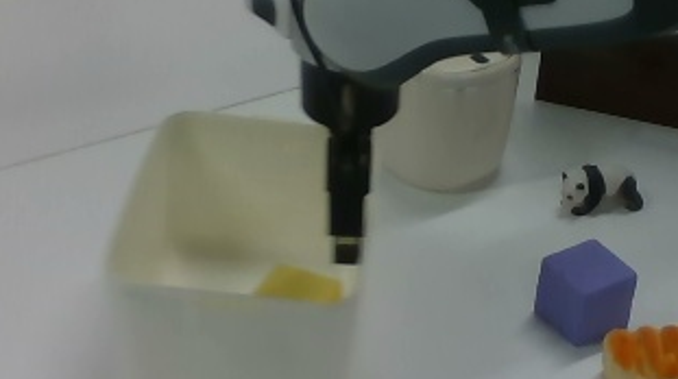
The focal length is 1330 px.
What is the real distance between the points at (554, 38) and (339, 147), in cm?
28.7
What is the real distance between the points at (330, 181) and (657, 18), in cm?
33.2
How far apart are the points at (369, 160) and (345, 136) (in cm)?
3.6
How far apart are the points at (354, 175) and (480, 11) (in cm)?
24.8
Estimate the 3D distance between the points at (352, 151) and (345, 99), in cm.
4.5
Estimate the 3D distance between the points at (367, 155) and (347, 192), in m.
0.05
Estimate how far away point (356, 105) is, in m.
0.95
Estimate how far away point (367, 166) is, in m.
0.99
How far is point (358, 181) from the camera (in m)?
0.95
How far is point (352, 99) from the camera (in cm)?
94.5
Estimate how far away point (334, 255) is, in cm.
101.4
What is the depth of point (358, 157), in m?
0.97
